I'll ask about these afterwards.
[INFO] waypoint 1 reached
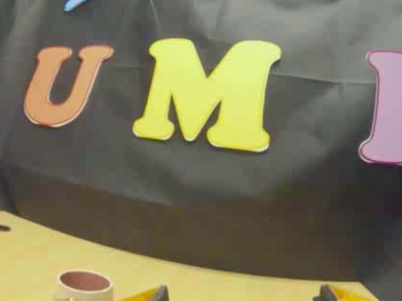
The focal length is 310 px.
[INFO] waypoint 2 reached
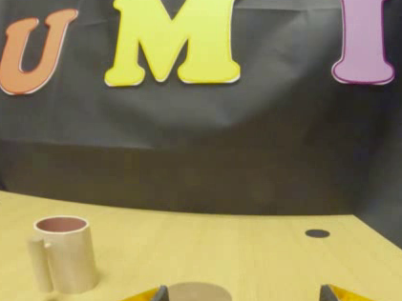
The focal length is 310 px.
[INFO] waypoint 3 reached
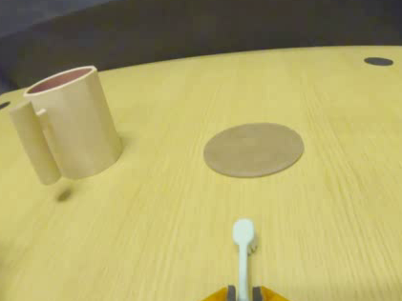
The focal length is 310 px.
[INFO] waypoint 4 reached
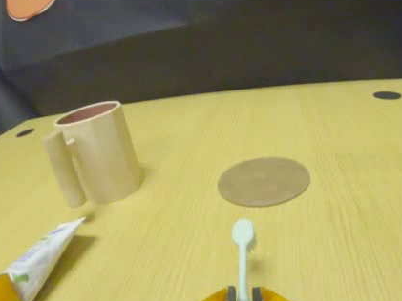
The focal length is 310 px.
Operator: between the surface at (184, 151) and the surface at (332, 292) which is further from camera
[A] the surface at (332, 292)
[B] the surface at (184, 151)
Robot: B
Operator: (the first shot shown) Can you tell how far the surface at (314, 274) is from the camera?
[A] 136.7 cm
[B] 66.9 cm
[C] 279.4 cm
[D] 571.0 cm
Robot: B
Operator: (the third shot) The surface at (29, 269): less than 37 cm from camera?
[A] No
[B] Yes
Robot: B
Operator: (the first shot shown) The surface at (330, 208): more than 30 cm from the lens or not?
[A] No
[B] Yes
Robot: B
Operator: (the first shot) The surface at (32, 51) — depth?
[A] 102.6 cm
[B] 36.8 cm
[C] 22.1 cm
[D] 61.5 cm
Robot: A
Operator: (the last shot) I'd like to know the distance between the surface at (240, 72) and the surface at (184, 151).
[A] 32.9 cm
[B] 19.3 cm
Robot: A
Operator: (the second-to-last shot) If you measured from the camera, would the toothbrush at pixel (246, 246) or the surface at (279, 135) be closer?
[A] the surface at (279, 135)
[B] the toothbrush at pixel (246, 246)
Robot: B
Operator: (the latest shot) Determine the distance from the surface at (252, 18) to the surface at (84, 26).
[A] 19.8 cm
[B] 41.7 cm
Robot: B
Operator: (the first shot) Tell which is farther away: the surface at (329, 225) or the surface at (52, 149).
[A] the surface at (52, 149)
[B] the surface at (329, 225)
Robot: A
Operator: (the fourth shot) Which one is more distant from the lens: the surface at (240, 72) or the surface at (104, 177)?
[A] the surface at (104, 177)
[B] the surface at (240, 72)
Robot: B
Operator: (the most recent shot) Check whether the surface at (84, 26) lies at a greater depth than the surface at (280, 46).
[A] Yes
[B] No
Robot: A
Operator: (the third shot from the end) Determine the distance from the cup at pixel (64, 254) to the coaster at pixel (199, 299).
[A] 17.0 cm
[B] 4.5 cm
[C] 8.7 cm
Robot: A
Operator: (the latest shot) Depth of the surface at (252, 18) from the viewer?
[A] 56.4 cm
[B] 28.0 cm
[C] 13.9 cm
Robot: A
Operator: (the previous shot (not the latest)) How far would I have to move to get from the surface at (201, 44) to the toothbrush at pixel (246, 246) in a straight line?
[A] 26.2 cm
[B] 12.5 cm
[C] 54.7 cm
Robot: C
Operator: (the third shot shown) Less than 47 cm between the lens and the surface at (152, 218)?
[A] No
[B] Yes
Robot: B
